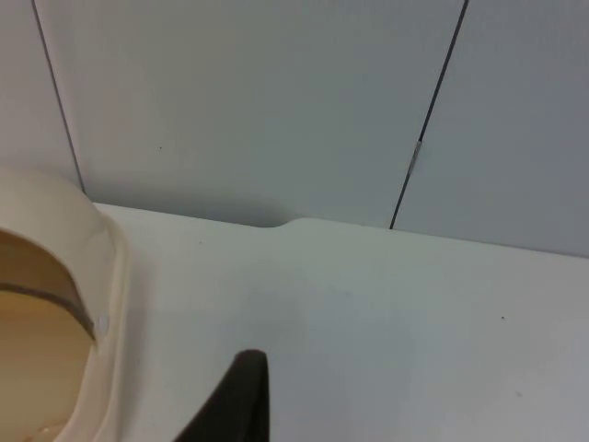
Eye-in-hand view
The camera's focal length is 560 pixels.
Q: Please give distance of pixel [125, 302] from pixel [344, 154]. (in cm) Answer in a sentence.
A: Pixel [125, 302] and pixel [344, 154] sit about 29.5 centimetres from each other.
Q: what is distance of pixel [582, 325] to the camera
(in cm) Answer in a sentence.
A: From the look of it, pixel [582, 325] is 64.1 centimetres from the camera.
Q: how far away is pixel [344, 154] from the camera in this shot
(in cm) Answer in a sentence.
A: From the viewpoint of this photo, pixel [344, 154] is 62.7 centimetres away.
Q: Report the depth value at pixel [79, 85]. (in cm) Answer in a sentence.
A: Pixel [79, 85] is at a depth of 60.2 centimetres.
